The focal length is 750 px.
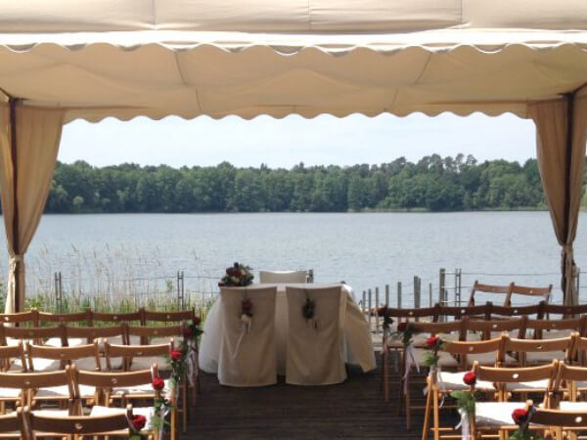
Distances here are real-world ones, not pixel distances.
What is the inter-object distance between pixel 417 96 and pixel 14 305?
14.8 feet

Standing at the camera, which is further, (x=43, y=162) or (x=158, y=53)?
(x=43, y=162)

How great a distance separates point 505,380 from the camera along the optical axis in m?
3.95

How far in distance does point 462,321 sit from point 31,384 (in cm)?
286

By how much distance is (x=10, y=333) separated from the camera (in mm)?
5336

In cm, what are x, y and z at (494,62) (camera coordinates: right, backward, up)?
(161, -598, 126)

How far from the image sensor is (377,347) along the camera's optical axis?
849 cm

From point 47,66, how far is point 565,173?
5232 mm

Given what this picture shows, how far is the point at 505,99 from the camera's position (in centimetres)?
802

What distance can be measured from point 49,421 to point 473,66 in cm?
442

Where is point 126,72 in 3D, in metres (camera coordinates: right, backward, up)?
(-1.38, -6.16, 1.21)

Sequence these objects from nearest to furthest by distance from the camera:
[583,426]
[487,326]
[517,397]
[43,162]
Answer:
[583,426]
[487,326]
[517,397]
[43,162]

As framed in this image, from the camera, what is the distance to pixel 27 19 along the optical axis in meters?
5.34

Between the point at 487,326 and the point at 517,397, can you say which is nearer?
the point at 487,326

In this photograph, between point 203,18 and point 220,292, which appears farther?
point 220,292

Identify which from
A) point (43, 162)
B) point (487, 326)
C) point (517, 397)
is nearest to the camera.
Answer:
point (487, 326)

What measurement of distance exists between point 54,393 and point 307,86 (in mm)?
3735

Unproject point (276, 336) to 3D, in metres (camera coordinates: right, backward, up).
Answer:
(-0.16, -7.00, -1.10)

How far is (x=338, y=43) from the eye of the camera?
519cm

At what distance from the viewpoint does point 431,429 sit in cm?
522

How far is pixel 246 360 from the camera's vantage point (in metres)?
6.68

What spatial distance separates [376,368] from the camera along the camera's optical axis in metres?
7.44

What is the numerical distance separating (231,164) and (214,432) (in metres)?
21.3
